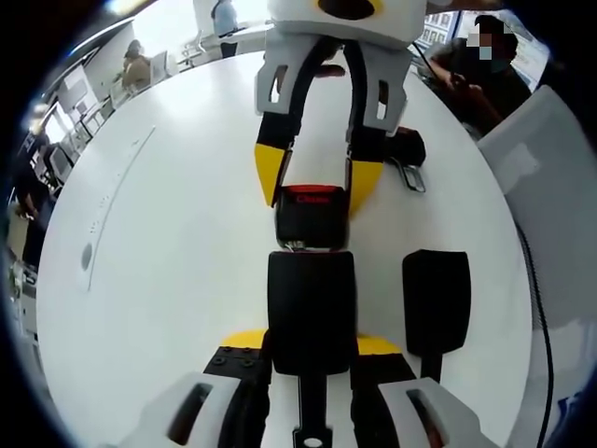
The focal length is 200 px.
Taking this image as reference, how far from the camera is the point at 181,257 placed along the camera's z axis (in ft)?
0.459

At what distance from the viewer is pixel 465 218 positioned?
0.519 ft

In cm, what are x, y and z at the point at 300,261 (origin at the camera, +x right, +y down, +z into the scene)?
(-0.3, 1.2, 10.6)

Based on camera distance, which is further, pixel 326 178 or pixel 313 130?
pixel 313 130

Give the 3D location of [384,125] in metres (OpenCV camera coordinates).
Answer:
(0.051, -0.074, 0.106)

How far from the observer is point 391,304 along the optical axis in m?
0.129

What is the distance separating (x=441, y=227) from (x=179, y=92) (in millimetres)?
522

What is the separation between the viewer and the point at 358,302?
0.425 ft

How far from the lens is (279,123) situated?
11.2 cm

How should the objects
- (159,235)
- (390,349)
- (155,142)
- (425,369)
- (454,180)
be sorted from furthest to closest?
1. (155,142)
2. (454,180)
3. (159,235)
4. (425,369)
5. (390,349)

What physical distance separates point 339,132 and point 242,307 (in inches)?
7.80

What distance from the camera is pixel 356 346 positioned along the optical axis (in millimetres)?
87

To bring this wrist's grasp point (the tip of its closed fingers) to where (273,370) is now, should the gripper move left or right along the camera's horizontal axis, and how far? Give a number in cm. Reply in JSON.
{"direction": "left", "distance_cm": 2.6}

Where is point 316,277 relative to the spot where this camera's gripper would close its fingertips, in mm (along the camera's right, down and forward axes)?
(2, -38, -12)

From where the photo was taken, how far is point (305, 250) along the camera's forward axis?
13.4cm

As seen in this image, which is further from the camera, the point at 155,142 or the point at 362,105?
the point at 155,142

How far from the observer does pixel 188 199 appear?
0.161 m

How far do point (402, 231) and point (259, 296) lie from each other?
0.123 m

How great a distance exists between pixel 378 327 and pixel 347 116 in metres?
0.233

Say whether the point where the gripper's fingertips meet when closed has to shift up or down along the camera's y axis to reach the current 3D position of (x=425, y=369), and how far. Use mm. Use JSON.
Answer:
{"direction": "down", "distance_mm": 36}

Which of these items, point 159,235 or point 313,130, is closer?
point 159,235

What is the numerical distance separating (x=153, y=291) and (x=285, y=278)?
125 mm

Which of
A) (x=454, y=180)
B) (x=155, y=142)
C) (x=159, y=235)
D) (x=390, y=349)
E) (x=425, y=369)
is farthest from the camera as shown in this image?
(x=155, y=142)

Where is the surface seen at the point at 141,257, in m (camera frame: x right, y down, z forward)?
(-0.157, 0.017, 0.138)

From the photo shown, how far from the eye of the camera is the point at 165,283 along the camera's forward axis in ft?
0.429

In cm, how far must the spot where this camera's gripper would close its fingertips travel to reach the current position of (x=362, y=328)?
3.5
